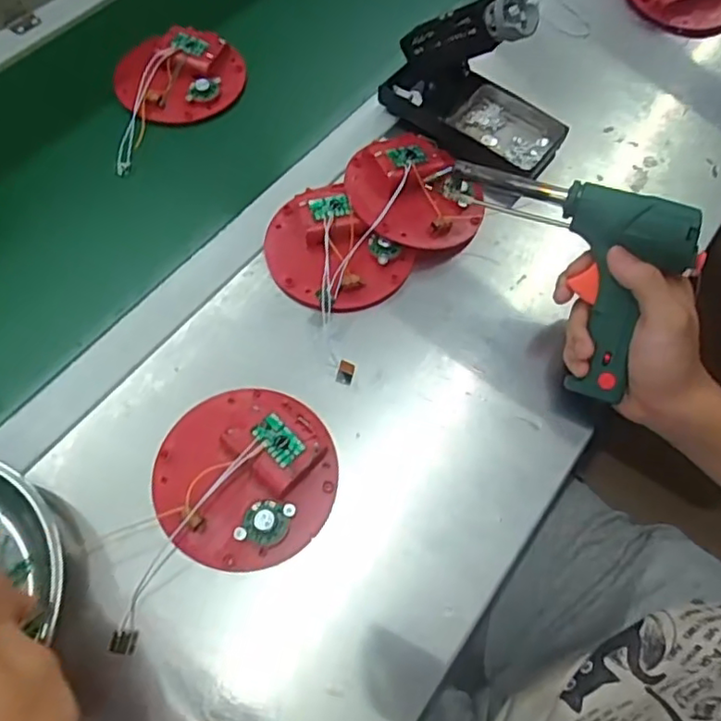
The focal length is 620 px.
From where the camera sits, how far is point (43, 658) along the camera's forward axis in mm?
290

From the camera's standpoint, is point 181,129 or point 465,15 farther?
point 181,129

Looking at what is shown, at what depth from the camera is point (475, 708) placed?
0.55 meters

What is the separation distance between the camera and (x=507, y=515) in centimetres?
42.7

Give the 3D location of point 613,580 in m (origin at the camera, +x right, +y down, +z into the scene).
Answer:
(0.216, 0.188, 0.527)

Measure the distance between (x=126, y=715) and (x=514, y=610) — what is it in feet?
1.08

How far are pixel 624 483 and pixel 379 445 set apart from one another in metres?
0.82

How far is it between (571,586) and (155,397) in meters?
0.38

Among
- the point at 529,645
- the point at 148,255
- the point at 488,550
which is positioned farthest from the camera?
the point at 148,255

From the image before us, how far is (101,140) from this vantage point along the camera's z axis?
59.9 centimetres

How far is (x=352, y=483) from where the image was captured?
43.7cm

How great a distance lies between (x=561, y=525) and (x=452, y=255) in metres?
0.26

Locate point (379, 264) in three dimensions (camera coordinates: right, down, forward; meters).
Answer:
(0.016, -0.078, 0.498)

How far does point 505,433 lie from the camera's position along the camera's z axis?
455mm

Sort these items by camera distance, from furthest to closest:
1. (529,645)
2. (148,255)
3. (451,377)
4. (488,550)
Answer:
(148,255)
(529,645)
(451,377)
(488,550)

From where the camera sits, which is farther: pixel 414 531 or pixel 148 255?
pixel 148 255

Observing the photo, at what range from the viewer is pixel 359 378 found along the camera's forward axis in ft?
1.55

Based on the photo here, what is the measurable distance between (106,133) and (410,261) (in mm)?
334

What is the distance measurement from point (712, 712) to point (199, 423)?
13.64 inches

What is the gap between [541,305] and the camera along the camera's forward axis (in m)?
0.50

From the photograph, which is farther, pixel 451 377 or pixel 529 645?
pixel 529 645

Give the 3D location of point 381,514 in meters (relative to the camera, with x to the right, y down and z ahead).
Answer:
(0.015, 0.105, 0.426)

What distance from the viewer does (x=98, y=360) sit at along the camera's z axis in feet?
1.56
